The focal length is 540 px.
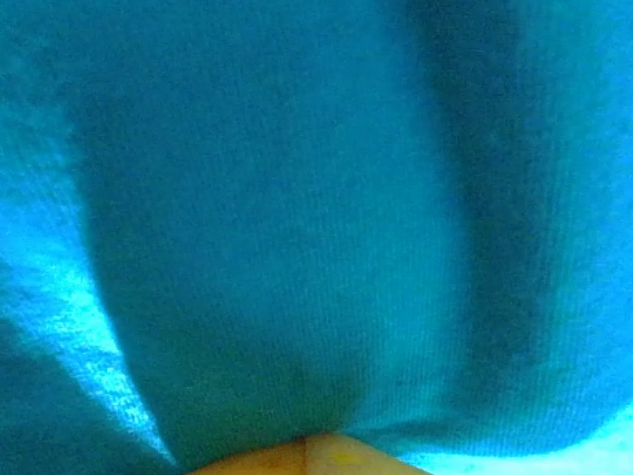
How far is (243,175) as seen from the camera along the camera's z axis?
0.211ft

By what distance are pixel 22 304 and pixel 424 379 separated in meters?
0.06

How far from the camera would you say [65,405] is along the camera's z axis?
0.233ft

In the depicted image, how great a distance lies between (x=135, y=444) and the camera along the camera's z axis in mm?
78

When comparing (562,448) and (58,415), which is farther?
(562,448)

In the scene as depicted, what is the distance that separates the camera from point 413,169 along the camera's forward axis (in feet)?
0.23

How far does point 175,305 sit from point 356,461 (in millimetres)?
35

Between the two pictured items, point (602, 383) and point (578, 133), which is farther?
point (602, 383)

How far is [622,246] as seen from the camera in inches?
3.04

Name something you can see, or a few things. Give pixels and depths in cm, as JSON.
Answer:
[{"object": "t-shirt", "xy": [291, 180], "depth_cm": 6.6}]

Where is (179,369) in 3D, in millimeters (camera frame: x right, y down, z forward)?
(-19, 19, 74)

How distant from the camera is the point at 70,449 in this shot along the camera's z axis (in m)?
0.07

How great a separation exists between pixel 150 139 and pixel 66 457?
49 millimetres

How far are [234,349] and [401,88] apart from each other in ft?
0.13

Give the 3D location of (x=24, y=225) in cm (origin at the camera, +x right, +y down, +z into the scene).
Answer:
(-3.4, -0.1, 6.0)

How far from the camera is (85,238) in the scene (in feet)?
0.20

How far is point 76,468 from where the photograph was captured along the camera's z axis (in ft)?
0.25
